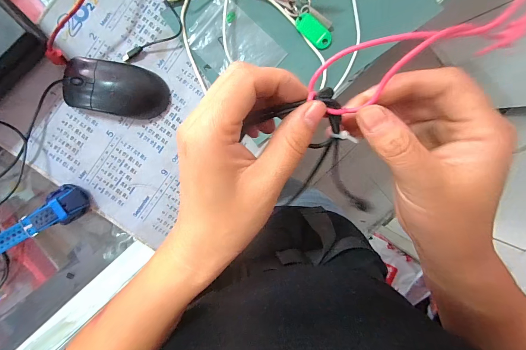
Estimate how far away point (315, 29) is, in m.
0.319
